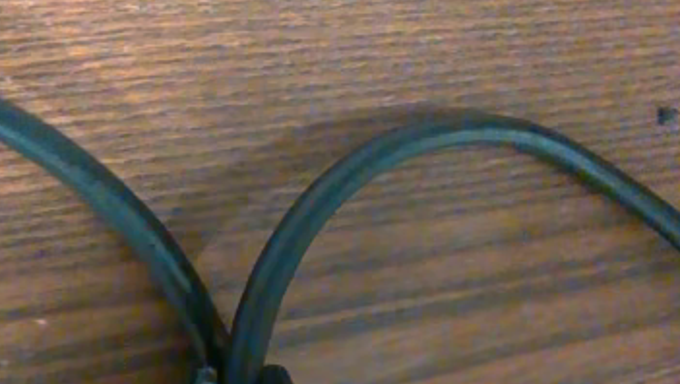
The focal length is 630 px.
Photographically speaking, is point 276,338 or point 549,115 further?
point 549,115

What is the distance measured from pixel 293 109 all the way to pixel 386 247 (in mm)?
31

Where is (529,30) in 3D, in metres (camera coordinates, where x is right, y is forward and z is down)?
(0.039, 0.138, -0.034)

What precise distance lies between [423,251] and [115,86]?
6.4 centimetres

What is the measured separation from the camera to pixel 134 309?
0.326ft

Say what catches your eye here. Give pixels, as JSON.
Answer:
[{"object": "tangled cable", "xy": [16, 138]}]

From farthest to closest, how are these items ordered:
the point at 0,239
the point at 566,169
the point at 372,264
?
the point at 566,169 > the point at 372,264 > the point at 0,239

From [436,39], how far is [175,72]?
0.053 m

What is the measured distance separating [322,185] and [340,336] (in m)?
0.027

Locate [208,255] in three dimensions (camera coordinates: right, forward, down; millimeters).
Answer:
(-22, 105, 11)

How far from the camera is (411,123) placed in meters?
0.124

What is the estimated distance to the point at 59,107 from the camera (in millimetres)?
98

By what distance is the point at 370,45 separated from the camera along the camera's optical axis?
122 mm

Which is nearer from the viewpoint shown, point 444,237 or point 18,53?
point 18,53

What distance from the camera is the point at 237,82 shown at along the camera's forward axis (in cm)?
11.1

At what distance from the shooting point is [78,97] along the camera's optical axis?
0.099 meters

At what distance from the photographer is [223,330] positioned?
102 mm

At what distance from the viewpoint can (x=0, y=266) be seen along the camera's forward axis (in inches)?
3.60
